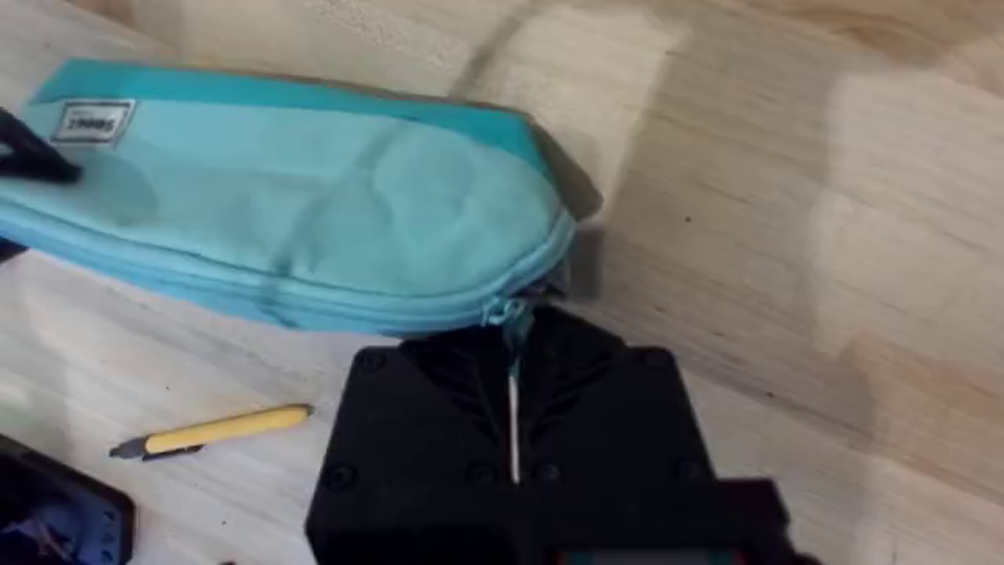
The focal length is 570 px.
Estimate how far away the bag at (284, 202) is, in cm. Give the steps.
Real size: about 17.8 cm
Opposite edges: (83, 176), (572, 241)
Size in pixels = sqrt((572 - 83)^2 + (241 - 176)^2) = 493 px
Depth = focal length * real size / size in pixels = 570 * 17.8 / 493 = 20.6 cm
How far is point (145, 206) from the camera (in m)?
0.196
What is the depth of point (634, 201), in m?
0.225
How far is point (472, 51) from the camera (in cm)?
21.8
